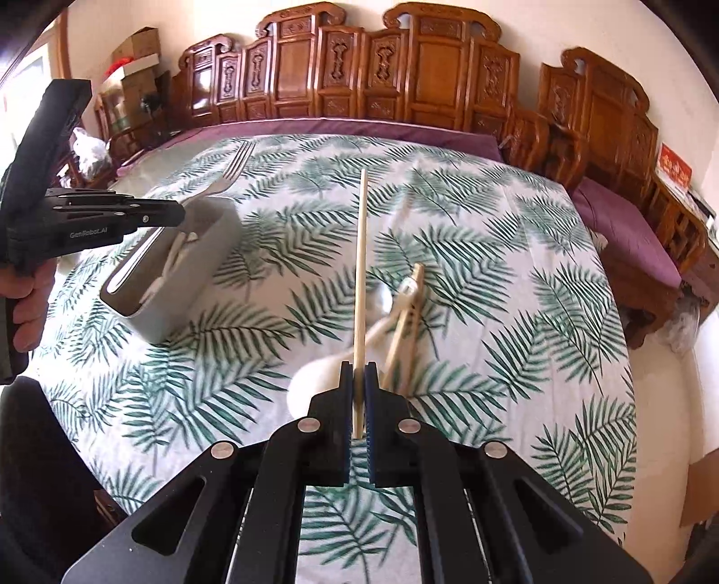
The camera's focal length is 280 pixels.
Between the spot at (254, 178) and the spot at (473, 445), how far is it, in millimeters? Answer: 546mm
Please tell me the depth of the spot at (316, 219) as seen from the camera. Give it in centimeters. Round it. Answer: 38cm
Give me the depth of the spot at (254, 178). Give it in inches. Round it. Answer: 19in
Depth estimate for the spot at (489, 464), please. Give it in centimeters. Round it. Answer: 6cm
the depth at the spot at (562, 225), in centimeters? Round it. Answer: 39cm
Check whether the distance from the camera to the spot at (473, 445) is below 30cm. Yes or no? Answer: yes
